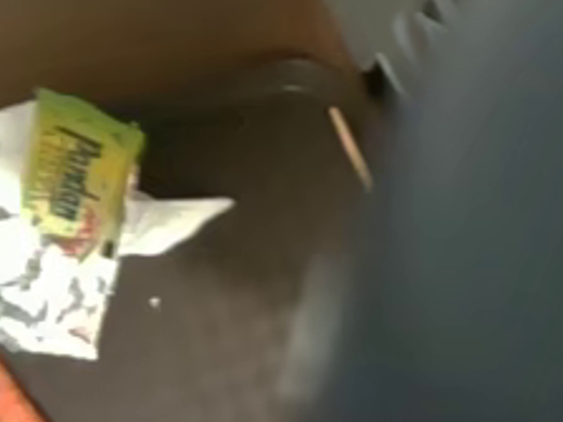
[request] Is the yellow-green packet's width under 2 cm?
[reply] no
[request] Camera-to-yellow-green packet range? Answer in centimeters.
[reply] 37
